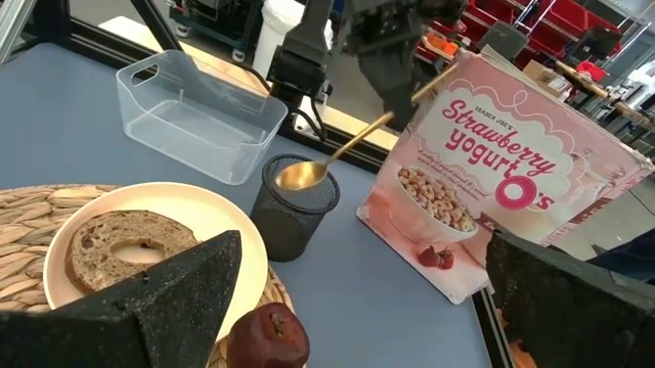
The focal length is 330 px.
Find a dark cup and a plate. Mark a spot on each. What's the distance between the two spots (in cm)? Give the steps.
Dark cup: at (288, 213), depth ~ 33.9 cm
Plate: at (185, 202), depth ~ 36.3 cm
Difference across the image ~ 11.7 cm
Depth difference = 36.3 - 33.9 = 2.4 cm
Distance = sqrt(difference across the image**2 + depth difference**2) = sqrt(11.7**2 + 2.4**2) = 11.9 cm
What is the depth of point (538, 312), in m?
0.081
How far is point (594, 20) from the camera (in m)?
3.574
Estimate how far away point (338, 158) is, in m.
0.600
